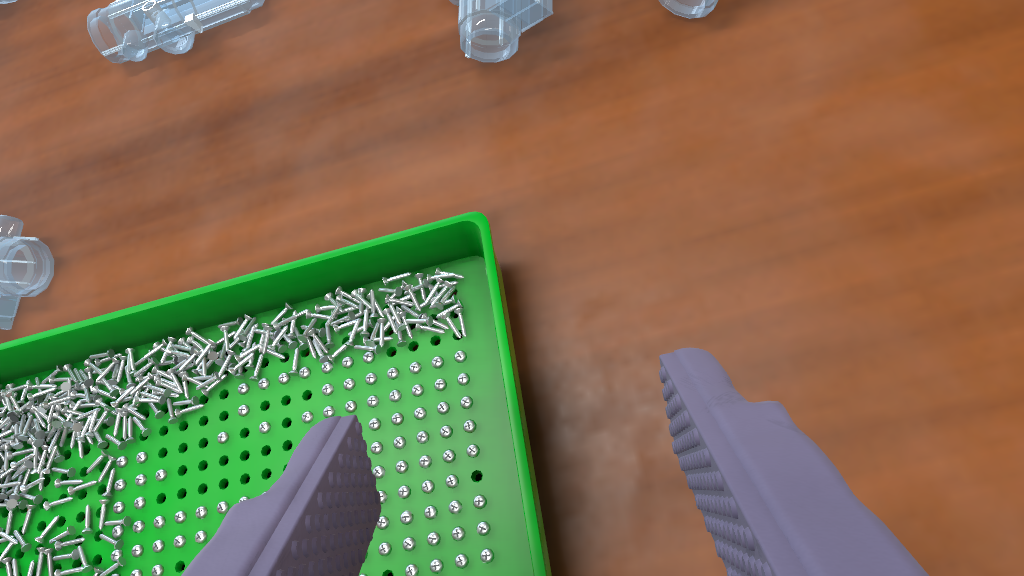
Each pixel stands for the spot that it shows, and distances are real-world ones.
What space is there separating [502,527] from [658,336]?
0.267ft

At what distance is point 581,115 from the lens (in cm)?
32.2

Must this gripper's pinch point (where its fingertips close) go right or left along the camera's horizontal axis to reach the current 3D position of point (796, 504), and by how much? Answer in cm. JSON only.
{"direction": "right", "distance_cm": 3.6}

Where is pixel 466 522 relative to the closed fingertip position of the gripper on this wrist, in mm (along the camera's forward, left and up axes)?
(76, 15, -42)

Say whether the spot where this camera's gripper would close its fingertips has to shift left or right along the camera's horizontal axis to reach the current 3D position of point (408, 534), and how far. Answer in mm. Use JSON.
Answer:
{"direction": "left", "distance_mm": 34}

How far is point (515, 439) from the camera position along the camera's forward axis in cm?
24.6

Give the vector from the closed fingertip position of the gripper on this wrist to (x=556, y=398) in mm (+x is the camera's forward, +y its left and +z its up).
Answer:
(96, -14, -5)

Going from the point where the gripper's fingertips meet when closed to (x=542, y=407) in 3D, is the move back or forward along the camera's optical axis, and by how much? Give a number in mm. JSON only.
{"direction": "forward", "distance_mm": 96}

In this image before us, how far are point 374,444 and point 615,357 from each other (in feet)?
0.28

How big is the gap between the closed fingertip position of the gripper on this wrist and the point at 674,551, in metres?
0.10

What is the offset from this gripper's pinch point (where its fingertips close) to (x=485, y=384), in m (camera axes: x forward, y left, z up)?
(0.093, 0.010, 0.000)

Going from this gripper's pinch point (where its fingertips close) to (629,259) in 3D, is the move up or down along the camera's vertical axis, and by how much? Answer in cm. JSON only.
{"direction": "up", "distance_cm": 4.2}

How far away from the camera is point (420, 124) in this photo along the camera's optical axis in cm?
34.1

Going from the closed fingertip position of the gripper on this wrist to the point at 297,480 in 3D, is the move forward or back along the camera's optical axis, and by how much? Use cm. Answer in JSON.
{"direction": "back", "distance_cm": 3.3}

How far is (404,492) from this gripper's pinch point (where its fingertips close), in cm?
9.7

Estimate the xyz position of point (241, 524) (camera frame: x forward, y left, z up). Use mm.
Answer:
(137, 45, -39)

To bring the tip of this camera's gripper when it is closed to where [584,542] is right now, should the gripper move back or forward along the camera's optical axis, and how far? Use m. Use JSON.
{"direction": "forward", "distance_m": 0.075}

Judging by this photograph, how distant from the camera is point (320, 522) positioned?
0.14m

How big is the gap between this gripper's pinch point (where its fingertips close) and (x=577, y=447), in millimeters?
92

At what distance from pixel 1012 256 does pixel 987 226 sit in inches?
0.48
